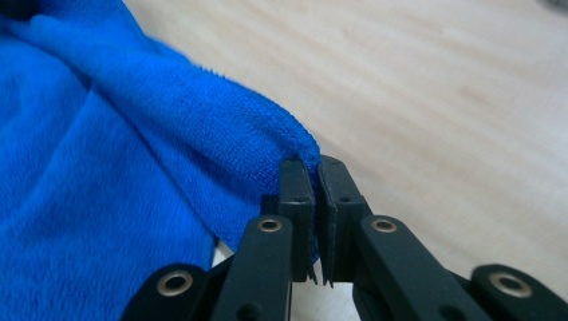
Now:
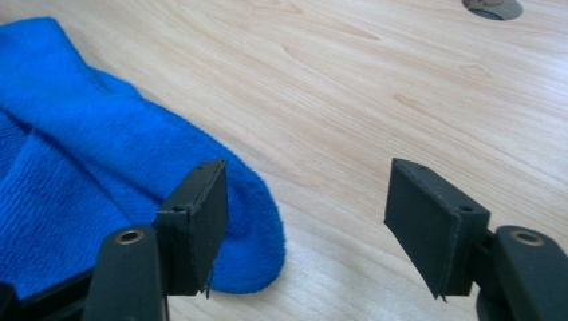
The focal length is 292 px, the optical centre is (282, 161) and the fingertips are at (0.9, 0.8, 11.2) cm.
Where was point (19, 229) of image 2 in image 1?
[77, 187]
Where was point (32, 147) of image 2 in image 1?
[91, 105]
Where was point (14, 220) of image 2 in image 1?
[73, 178]
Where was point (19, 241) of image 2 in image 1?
[77, 199]
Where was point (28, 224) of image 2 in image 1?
[85, 183]
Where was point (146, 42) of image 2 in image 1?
[202, 18]
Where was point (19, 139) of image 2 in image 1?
[80, 95]
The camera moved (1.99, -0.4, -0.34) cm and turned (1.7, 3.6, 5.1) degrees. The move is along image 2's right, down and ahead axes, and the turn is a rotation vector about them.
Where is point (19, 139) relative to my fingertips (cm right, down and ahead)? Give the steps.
Same point in image 1: (80, 95)
Lens distortion: small
Without the rotation = (80, 95) rotated by (-1.7, -3.6, -5.1) degrees = (48, 121)
Disparity in x = 48 − 19 = 29 px
Pixels from centre = 48 − 282 = -234 px
Depth = (focal length × move right − pixels from centre × move ahead) / disparity = (292 × 1.99 − (-234) × (-0.34)) / 29 = (581.08 − 79.56) / 29 = 501.52 / 29 = 17.3 cm
Right of the camera ≈ -15.8 cm
Down from the camera ≈ -1.3 cm
From the fingertips = (right, down, depth) − fingertips = (-15.8, -1.3, 17.3) − (0.9, 0.8, 11.2) = (-16.7, -2.1, 6.1) cm
Between the fingers? no
